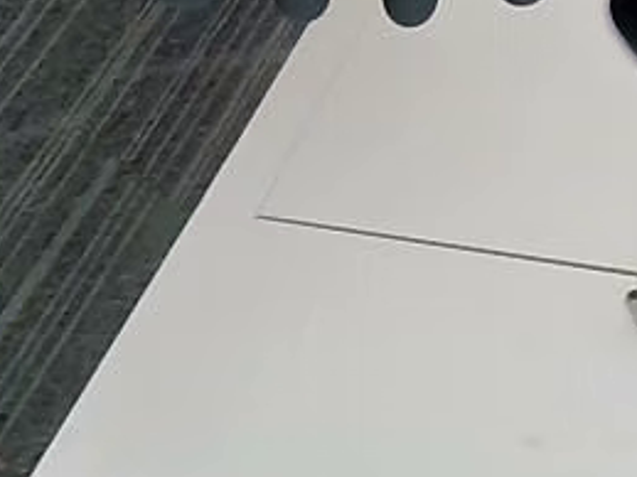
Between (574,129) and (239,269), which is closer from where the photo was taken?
(574,129)

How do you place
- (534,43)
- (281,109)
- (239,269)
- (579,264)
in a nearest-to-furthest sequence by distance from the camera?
(579,264) → (534,43) → (239,269) → (281,109)

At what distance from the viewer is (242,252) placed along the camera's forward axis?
0.700m

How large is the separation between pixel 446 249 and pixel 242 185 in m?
0.270

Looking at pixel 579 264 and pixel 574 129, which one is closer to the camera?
pixel 579 264

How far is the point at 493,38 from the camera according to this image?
2.128 ft

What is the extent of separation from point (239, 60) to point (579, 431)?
0.523m

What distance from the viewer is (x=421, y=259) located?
0.563m

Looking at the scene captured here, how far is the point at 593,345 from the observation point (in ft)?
1.456

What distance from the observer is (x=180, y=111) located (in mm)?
751

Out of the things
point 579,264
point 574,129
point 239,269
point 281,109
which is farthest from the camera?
point 281,109

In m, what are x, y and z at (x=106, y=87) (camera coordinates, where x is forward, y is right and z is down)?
(0.701, -0.189, -0.137)

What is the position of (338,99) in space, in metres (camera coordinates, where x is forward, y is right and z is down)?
(0.743, 0.018, -0.138)

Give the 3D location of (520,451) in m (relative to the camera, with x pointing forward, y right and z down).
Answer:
(0.440, 0.116, 0.123)

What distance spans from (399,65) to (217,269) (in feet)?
0.837

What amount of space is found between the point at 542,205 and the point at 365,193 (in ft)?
0.561

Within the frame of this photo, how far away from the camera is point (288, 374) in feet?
1.920

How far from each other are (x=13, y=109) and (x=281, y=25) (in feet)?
0.974

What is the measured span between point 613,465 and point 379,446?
0.155 metres

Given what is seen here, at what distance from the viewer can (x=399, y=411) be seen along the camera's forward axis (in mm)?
506

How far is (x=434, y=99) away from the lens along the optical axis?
2.148ft

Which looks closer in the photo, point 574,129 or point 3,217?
point 574,129

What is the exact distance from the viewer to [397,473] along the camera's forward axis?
19.02 inches
